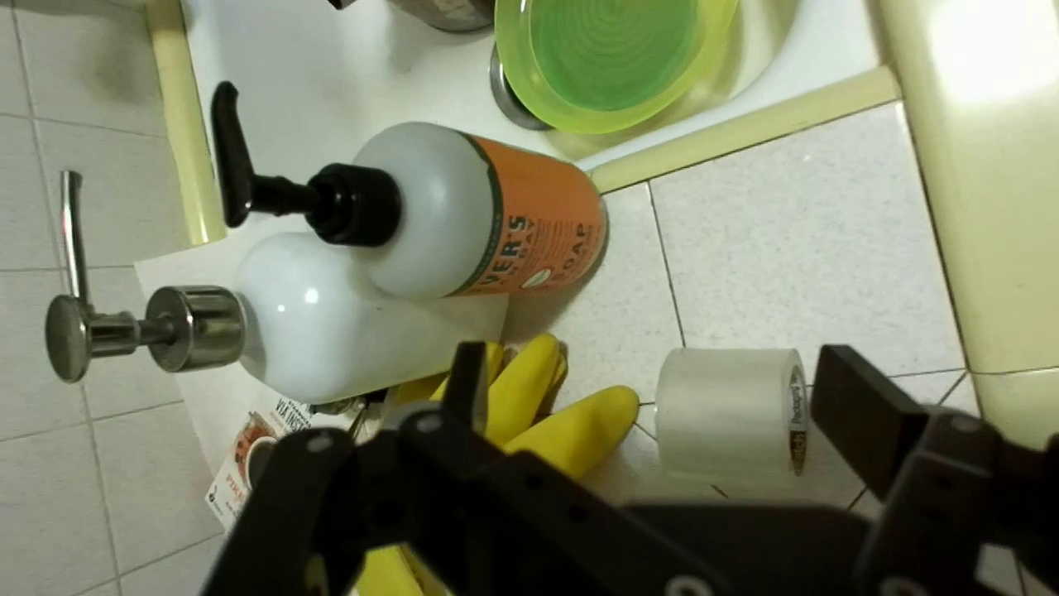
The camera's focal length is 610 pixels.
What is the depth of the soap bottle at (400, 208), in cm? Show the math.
Real size ≈ 6.3 cm
Endpoints: (384, 290), (418, 122)
Apparent size = √((418 − 384)² + (290 − 122)²) = 171 px
Depth = focal length × real size ÷ apparent size = 610 × 6.3 ÷ 171 = 22.5 cm
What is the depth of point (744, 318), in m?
0.277
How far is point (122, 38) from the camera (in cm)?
49.9
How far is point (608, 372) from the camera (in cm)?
31.5
